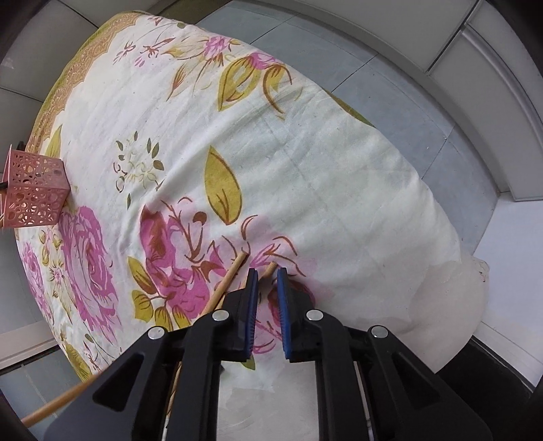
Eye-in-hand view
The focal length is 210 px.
**Question:** How far apart are pixel <433, 304> and pixel <323, 100> in real space, point to point? Tell me briefly.
**Answer:** Looks like 6.4 in.

**Question:** I want to know how far pixel <338, 239> is from the camera. Tell me briefly.
**Answer:** Around 4.8 in.

**Question:** In terms of distance from the camera, does pixel <161, 338> exceed pixel <303, 134>? Reply YES or NO.
**Answer:** NO

**Question:** Of pixel <368, 345> and pixel <323, 100>, which is a longer way from the camera? Tell me briefly.
**Answer:** Probably pixel <323, 100>.

**Question:** Does the gap between the lens and pixel <235, 375> exceed 12 in? Reply YES or NO.
**Answer:** NO

